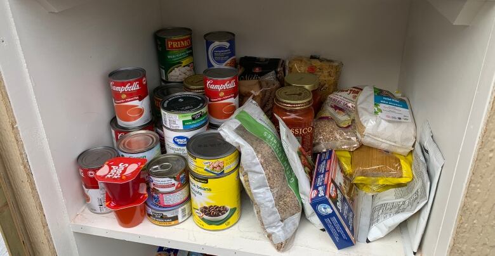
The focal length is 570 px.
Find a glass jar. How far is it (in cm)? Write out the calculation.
Location: (296, 113)
Edges: (285, 86), (311, 154)
Size in pixels = √((311 − 285)² + (154 − 86)²) = 73 px
True size ≈ 12.4 cm
Distance from the camera = focal length × true size ÷ size in pixels = 570 × 12.4 ÷ 73 = 96.8 cm
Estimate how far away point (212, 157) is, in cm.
87.8
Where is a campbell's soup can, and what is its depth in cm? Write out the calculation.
Location: (89, 178)
Edges: (94, 147), (94, 212)
Size in pixels = 212 − 147 = 65 px
True size ≈ 10.9 cm
Distance from the camera = focal length × true size ÷ size in pixels = 570 × 10.9 ÷ 65 = 95.6 cm
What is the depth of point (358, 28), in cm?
111.6
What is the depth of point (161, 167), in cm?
94.9
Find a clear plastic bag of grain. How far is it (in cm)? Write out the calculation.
Location: (265, 173)
Edges: (242, 106), (289, 246)
Size in pixels = √((289 − 242)² + (246 − 106)²) = 148 px
True size ≈ 23.3 cm
Distance from the camera = focal length × true size ÷ size in pixels = 570 × 23.3 ÷ 148 = 89.7 cm
